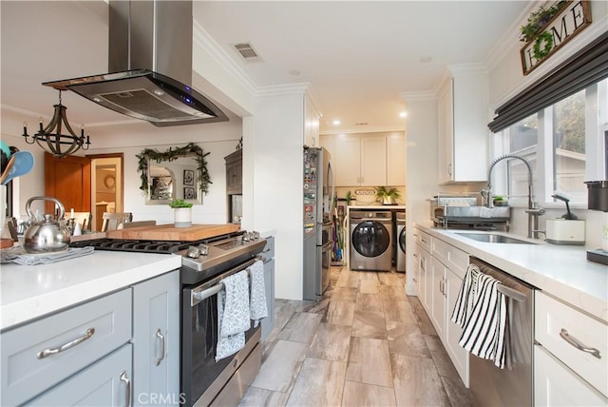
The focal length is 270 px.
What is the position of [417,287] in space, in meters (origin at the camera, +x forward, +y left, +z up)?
(3.04, -1.30, -0.96)

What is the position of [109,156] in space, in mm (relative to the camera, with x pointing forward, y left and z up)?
(4922, 3593, 870)

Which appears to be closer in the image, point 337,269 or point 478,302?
point 478,302

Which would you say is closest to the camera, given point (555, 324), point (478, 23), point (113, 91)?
point (555, 324)

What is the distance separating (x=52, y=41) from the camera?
2.22 m

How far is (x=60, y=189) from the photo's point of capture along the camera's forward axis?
467cm

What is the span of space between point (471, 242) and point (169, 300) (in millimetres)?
1643

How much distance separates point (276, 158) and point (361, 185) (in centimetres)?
235

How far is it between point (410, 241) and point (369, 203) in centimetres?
195

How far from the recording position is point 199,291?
3.63 ft

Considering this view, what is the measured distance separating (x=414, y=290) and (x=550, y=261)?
7.77 feet

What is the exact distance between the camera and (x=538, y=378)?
900 mm

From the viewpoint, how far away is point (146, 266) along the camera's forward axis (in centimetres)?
92

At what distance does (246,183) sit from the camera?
336 cm

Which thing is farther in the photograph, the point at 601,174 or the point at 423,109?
the point at 423,109

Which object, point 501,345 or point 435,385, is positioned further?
point 435,385

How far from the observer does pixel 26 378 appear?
0.59 metres

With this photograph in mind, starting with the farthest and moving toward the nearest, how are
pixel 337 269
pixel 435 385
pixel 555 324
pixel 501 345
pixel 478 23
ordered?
pixel 337 269 > pixel 478 23 > pixel 435 385 > pixel 501 345 > pixel 555 324

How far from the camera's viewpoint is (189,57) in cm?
165

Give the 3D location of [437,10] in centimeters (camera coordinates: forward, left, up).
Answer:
(189, -95, 137)

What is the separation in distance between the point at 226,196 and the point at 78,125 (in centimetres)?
312

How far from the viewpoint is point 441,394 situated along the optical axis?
1553mm

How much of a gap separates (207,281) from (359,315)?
1982mm
